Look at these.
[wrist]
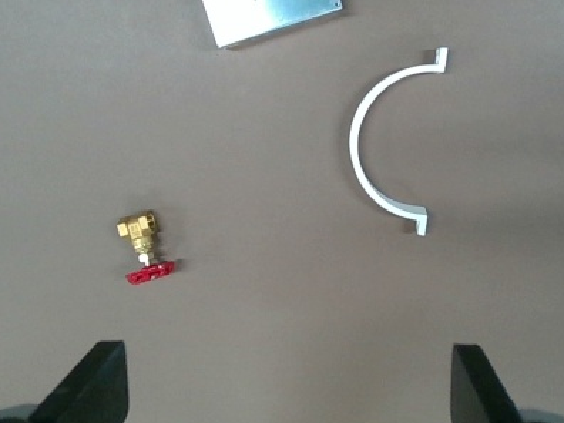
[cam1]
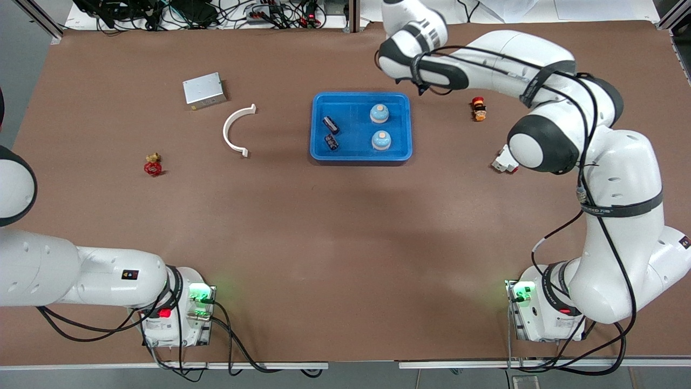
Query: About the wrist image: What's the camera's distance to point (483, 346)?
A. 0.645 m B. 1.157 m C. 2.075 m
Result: A.
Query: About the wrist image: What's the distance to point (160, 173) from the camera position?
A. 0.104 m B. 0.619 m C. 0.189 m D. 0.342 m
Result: B.
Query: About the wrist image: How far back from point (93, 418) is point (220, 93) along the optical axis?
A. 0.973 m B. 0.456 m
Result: B.
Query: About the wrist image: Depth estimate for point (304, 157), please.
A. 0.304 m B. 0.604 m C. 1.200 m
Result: B.
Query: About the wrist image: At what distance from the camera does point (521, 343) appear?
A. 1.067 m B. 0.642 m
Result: B.
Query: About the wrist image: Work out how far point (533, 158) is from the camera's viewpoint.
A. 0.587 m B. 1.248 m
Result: A.
